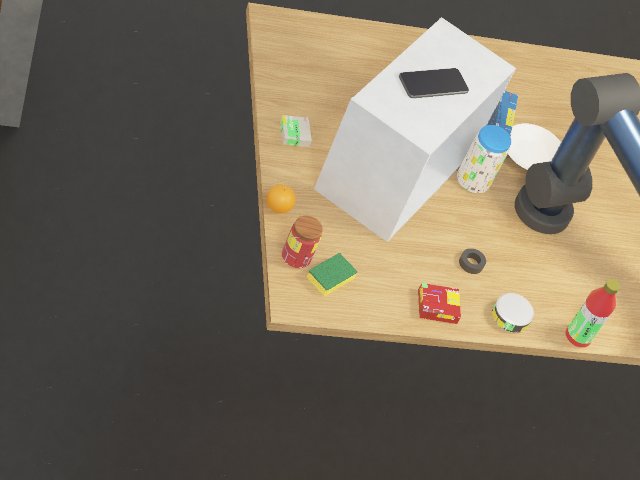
Estimate depth: the box at (295, 131). I need it in metres. Digits only.
Answer:
3.59
How far away does the surface at (352, 192) sit from the point where this was shot, in metres? Digits only.
Answer:
3.46
How far does the camera sit from the can at (512, 312), in metres? Digits only.
Answer:
3.41
How much more depth does the surface at (334, 342) have than the surface at (385, 50), in metres? Digits only.
Answer:
0.61
Between the bottle at (593, 314) and the surface at (193, 365), what's closest to the camera?
Answer:
bottle at (593, 314)
